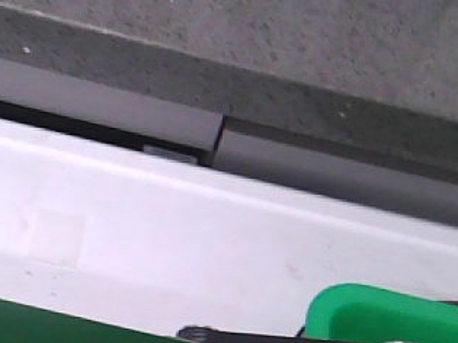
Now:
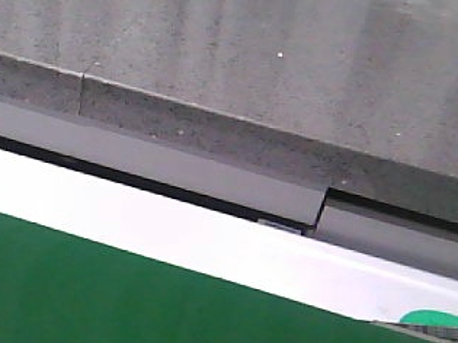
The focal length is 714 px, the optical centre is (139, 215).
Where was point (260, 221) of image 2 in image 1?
[146, 149]
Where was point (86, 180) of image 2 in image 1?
out of view
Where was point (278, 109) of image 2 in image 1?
[158, 9]
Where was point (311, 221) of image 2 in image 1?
[209, 147]
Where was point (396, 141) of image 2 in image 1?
[312, 48]
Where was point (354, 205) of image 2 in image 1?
[258, 131]
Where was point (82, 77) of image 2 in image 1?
out of view
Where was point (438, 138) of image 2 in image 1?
[366, 35]
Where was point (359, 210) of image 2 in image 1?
[266, 134]
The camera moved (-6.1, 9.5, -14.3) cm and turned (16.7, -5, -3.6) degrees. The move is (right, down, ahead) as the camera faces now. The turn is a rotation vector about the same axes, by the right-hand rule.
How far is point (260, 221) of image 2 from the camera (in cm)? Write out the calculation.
In image 1: (146, 149)
Lens distortion: small
Without the rotation = (146, 149) rotated by (-16.7, 5, 3.6) degrees = (207, 362)
Disparity in y = 362 - 221 = 141 px
Pixels from centre = 362 - 215 = 147 px
Depth = (focal length * move down - pixels from centre * move ahead) / disparity = (714 * 9.5 - 147 * (-14.3)) / 141 = (6783 - (-2102.1)) / 141 = 8885.1 / 141 = 63.0 cm
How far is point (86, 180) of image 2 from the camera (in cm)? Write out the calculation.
In image 1: out of view, so can't triangulate
Depth by eye: about 62.6 cm
